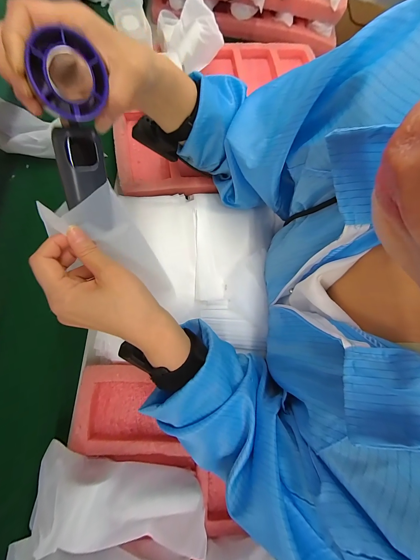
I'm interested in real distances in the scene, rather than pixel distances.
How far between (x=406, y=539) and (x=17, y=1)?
40.4 centimetres

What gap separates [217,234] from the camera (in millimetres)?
370

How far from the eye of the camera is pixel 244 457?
0.24 meters

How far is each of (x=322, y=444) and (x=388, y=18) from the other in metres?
0.32

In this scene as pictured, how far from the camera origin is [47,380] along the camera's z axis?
0.31 m

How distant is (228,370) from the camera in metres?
0.25

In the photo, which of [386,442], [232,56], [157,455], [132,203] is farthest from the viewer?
[232,56]

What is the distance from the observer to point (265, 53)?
0.49 m

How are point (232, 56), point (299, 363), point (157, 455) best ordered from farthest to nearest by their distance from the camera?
point (232, 56) → point (157, 455) → point (299, 363)

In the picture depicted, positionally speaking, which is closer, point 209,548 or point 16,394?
point 209,548

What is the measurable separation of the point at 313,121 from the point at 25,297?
1.422ft

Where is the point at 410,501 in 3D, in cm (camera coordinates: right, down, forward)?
(10.7, 11.9, 14.1)

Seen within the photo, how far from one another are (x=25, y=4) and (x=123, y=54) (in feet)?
0.22

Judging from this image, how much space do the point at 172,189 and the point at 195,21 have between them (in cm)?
28.2

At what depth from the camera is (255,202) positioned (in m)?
0.38

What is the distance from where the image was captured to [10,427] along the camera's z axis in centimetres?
30.6

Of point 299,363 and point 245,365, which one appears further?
point 245,365

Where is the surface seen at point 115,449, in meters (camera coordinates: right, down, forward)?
(-0.118, 0.205, 0.287)

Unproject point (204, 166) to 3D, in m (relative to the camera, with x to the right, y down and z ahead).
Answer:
(-0.012, -0.181, 0.361)

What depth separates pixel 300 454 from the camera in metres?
0.22

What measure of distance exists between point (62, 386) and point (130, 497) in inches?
6.08

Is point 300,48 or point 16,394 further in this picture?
point 300,48

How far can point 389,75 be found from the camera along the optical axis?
0.533 feet
